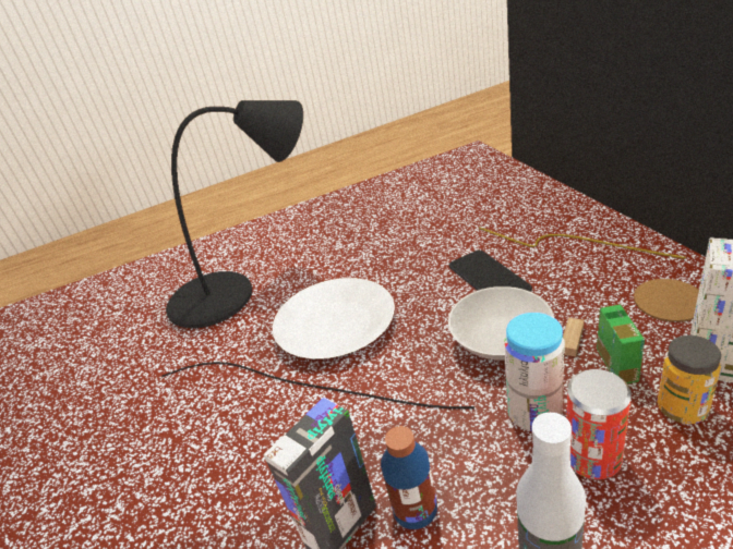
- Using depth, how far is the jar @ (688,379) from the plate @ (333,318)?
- 55.2 cm
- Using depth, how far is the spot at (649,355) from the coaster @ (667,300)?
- 12.9 cm
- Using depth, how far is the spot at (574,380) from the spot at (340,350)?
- 39.0 cm
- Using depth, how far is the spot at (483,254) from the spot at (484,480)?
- 47.4 cm
